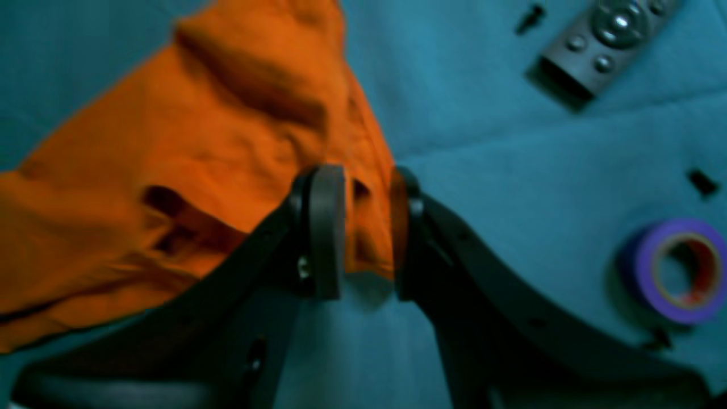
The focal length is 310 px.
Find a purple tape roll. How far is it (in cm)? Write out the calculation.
Position in the image: (688, 308)
Edges: (673, 219), (673, 321)
Span in the image = 321 - 219 = 102 px
Physical span ≈ 5.0 cm
Depth = focal length * physical span / span in the image = 310 * 5.0 / 102 = 15.2 cm
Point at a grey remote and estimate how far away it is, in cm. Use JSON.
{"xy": [592, 51], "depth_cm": 16.8}
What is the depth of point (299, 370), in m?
0.190
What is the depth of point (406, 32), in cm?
19.7
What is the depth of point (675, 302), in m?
0.152
